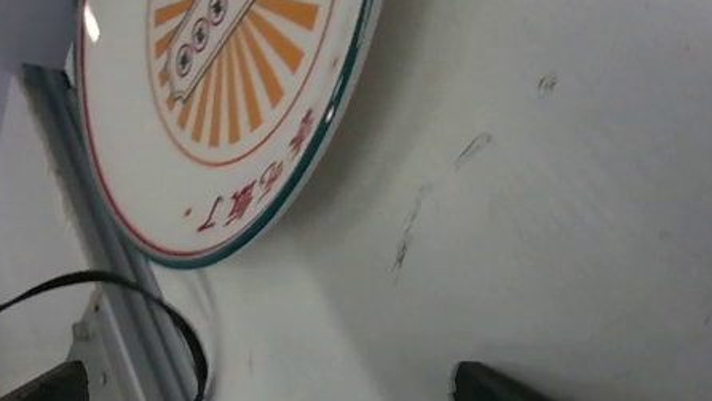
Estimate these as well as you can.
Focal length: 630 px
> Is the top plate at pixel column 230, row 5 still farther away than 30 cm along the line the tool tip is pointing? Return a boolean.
false
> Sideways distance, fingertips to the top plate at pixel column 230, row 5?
left 1.2 cm
